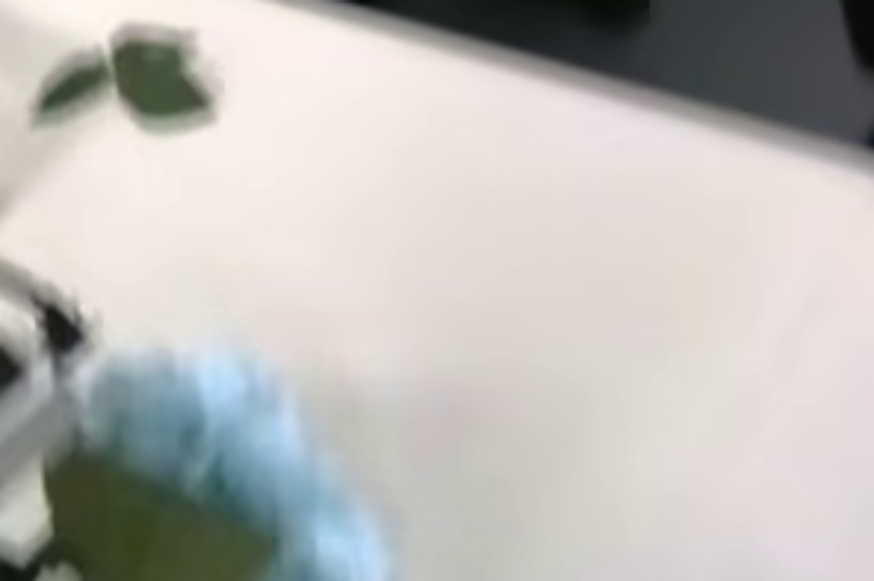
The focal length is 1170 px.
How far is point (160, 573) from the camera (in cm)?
40.2
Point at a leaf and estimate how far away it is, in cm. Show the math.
Location: (155, 78)
Endpoints: (118, 91), (193, 62)
Size in pixels = √((193 − 118)² + (91 − 62)²) = 80 px
Physical size ≈ 4.8 cm
Depth = focal length × physical size / size in pixels = 1170 × 4.8 / 80 = 70.2 cm
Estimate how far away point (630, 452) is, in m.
0.44
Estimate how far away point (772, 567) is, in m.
0.40
